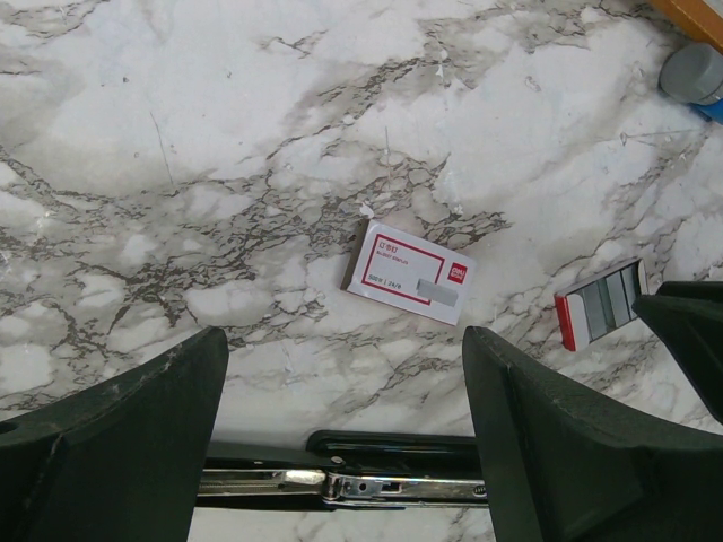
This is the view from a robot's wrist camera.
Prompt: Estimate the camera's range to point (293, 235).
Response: About 24.5 centimetres

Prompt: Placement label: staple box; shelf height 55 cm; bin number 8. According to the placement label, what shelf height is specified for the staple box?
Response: The specified shelf height is 55 cm.

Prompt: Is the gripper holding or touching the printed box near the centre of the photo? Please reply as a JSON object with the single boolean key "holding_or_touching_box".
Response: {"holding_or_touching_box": false}

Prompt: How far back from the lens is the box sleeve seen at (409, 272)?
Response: About 25.9 centimetres

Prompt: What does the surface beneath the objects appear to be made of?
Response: Marble or marble-patterned material

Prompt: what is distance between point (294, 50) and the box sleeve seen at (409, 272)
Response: About 12.4 centimetres

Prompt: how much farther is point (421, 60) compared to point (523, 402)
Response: About 16.5 centimetres

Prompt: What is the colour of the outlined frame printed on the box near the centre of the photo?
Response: Red

